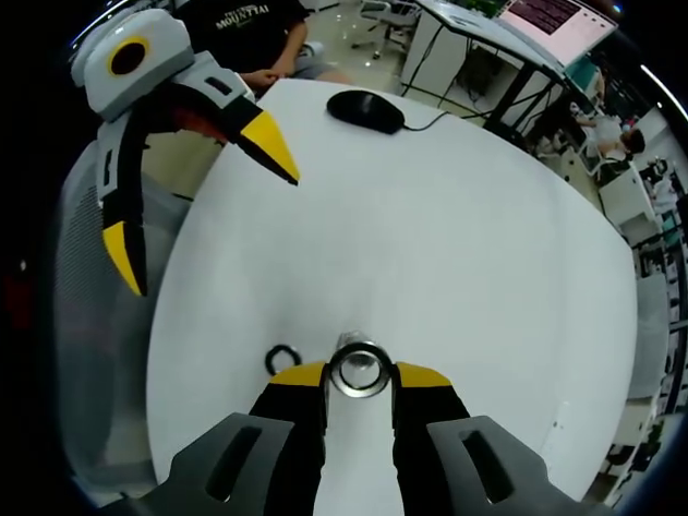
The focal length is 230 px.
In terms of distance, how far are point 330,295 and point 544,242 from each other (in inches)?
12.90

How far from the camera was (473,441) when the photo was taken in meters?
0.042

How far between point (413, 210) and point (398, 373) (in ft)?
0.648

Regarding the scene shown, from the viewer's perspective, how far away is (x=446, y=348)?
0.208 m

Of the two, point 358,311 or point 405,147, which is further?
point 405,147

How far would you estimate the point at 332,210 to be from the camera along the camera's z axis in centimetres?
24.4

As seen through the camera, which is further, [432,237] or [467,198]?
[467,198]

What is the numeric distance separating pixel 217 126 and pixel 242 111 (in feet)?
0.092

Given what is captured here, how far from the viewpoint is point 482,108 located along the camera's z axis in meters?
1.325

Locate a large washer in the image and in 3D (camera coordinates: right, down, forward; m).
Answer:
(360,348), at (0.009, 0.052, 0.125)

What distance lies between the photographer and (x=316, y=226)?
23.7 cm

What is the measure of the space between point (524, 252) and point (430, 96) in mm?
1690

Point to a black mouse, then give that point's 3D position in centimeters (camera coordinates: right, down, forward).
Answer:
(365, 109), at (2.8, -20.0, 26.5)

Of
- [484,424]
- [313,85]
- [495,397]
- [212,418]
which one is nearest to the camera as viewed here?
[484,424]

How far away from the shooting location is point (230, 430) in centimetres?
4.7

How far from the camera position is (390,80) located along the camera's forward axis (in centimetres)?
138.3

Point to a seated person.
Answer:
[257,30]

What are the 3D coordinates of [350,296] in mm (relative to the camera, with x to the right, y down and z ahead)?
(6, 36, 219)

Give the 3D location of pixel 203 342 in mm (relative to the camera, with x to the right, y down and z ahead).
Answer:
(-145, 85, 195)

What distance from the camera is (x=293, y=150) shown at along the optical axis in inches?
10.50
